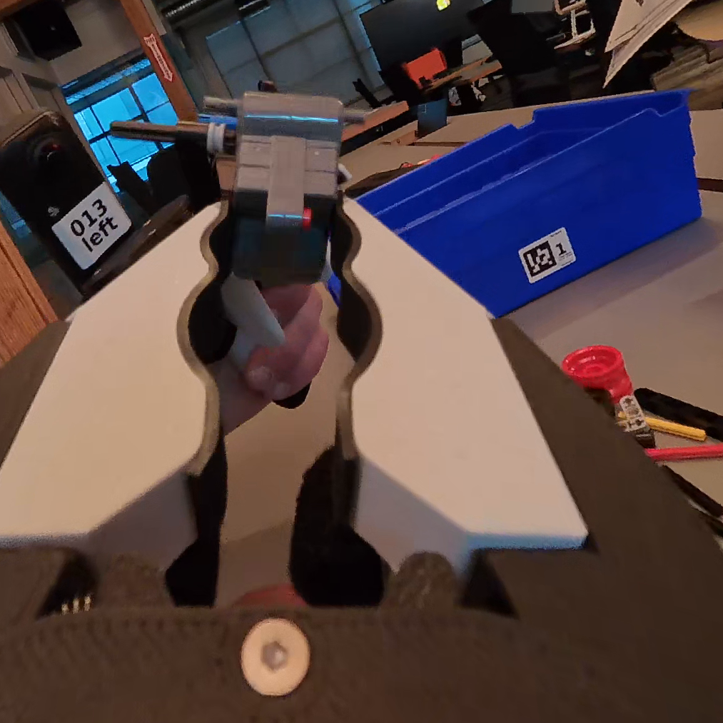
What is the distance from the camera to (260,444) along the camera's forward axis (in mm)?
447

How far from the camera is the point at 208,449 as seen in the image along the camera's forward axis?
2.88 inches

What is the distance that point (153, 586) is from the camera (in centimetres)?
6.0

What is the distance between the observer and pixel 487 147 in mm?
614

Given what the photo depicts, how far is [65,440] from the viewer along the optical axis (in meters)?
0.071

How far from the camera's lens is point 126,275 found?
9.6cm

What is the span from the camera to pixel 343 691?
2.10 inches

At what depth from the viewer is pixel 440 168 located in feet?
2.001
